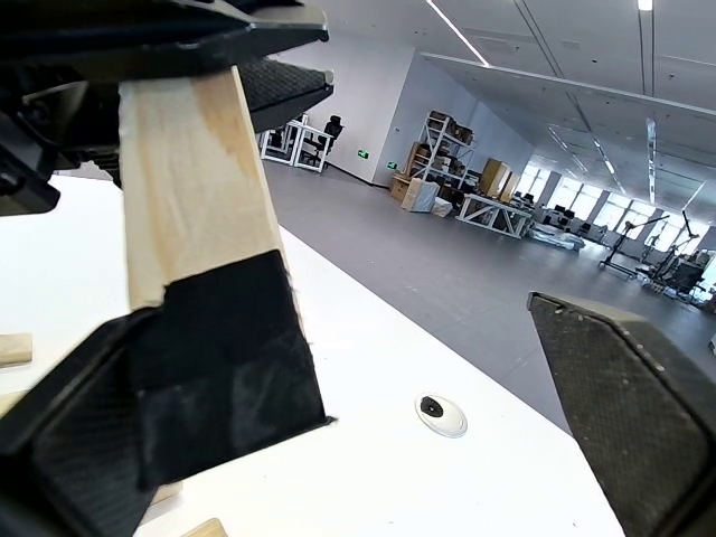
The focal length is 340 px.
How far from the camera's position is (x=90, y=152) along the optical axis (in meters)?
0.122

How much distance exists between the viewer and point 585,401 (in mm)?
72

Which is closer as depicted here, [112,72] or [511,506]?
[112,72]

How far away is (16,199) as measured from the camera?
0.113 m

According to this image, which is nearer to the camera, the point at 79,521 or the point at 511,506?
the point at 79,521

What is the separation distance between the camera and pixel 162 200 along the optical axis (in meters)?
0.089

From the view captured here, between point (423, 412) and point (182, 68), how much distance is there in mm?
336

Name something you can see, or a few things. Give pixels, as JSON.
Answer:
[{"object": "round cable grommet", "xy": [439, 413]}]

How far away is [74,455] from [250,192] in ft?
0.217

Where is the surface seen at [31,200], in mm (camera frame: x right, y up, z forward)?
(-118, 29, 116)

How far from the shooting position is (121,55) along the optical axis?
9.1 cm

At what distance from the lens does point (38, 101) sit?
0.357ft

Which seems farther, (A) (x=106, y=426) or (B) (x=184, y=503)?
(B) (x=184, y=503)

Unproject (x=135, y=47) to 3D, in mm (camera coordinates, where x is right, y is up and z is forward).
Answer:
(-64, 63, 90)

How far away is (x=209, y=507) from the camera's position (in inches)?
8.22

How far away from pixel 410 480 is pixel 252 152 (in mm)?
276

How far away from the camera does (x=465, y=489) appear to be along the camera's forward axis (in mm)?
286

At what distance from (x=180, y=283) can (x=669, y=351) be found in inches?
4.16
